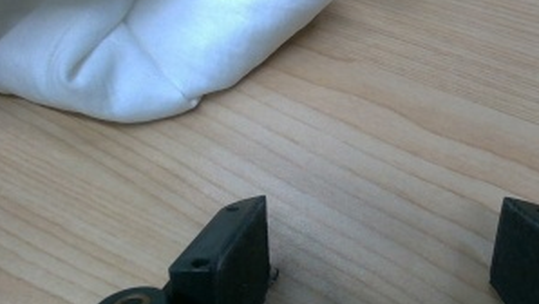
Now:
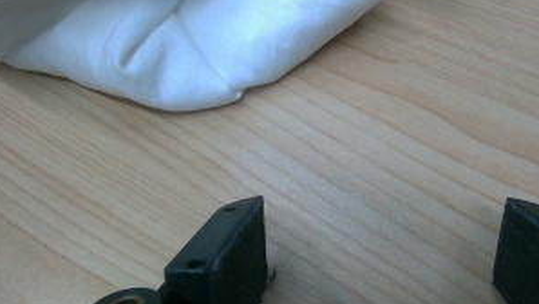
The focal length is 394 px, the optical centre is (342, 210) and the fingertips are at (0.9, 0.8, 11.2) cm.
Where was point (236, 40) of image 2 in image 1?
[187, 48]
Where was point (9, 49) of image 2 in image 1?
out of view
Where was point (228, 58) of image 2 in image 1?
[181, 66]
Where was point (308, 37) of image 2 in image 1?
[261, 40]
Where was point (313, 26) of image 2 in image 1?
[265, 29]
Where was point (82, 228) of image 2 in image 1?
[37, 248]
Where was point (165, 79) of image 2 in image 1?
[116, 91]
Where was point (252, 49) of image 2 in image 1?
[204, 56]
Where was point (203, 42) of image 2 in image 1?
[154, 51]
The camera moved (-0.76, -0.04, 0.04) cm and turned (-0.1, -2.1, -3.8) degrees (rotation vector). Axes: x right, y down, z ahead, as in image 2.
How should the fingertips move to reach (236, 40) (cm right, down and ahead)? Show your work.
In image 1: (187, 48)
Lens distortion: small
Without the rotation = (187, 48) rotated by (0.1, 2.1, 3.8) degrees = (214, 40)
Disparity in x = 214 - 236 = -22 px
Pixels from centre = 214 - 342 = -128 px
Depth = (focal length * move right - pixels from centre * move ahead) / disparity = (394 * (-0.76) - (-128) * 0.04) / (-22) = (-299.44 - (-5.12)) / (-22) = -294.32 / (-22) = 13.4 cm
Right of the camera = (x - centre x) * depth / focal length = (236 - 342) * 13.4 / 394 = -3.6 cm
Down from the camera = (y - centre y) * depth / focal length = (40 - 210) * 13.4 / 394 = -5.8 cm
Offset = (right, down, depth) - fingertips = (-3.6, -5.8, 13.4) - (0.9, 0.8, 11.2) = (-4.5, -6.6, 2.2) cm
Between the fingers? no
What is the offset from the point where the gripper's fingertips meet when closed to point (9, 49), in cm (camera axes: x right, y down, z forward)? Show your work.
In image 1: out of view, so can't triangulate
Depth ≈ 14.1 cm
Right of the camera = (x - centre x) * depth / focal length = (9 - 342) * 14.1 / 394 = -11.9 cm
Down from the camera = (y - centre y) * depth / focal length = (49 - 210) * 14.1 / 394 = -5.8 cm
Offset = (right, down, depth) - fingertips = (-11.9, -5.8, 14.1) - (0.9, 0.8, 11.2) = (-12.8, -6.6, 2.9) cm
Between the fingers? no
